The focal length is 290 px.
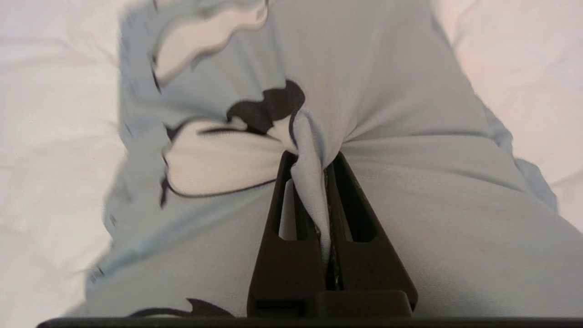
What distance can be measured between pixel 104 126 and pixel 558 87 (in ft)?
2.03

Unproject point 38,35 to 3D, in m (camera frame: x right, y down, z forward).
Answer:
(-0.446, -0.230, 0.516)

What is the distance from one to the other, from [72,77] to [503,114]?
0.64m

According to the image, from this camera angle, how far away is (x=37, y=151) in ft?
1.44

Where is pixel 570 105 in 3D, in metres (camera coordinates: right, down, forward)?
(0.337, -0.073, 0.353)

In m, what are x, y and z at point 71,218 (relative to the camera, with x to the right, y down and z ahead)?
(-0.299, 0.072, 0.398)

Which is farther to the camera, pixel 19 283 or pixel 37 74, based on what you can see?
pixel 37 74

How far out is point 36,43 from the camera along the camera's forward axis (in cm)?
51.1

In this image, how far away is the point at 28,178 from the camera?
427mm

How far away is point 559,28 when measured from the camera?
15.22 inches

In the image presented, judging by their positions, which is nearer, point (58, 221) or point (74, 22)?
point (58, 221)

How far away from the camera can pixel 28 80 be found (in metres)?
0.49

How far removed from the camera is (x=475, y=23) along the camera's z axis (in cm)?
40.7

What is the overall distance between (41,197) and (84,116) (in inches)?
5.13

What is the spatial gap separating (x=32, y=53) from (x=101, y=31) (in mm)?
125

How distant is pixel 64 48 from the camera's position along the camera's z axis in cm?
49.9

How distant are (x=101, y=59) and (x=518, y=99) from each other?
61.5cm

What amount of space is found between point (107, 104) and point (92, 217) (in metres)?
0.17

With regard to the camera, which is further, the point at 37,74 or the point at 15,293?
the point at 37,74

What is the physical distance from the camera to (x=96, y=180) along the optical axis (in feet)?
1.35

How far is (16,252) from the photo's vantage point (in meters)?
0.39
